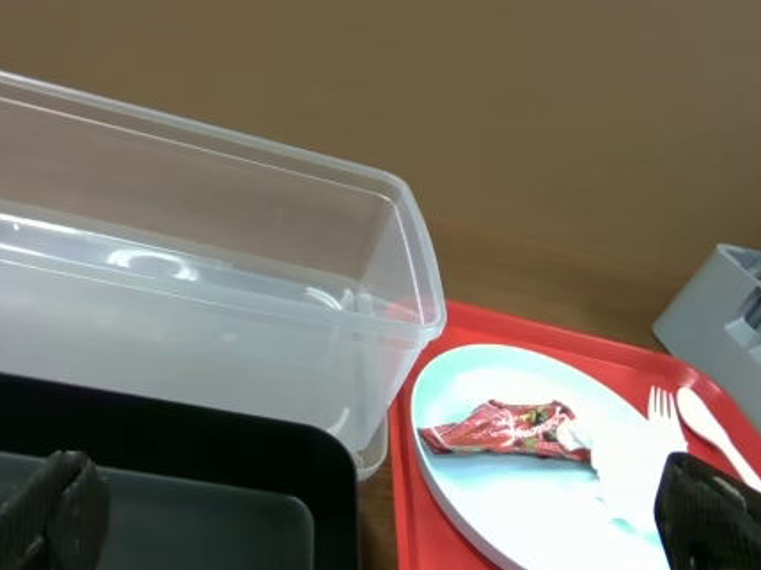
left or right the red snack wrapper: right
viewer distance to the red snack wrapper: 34.2 cm
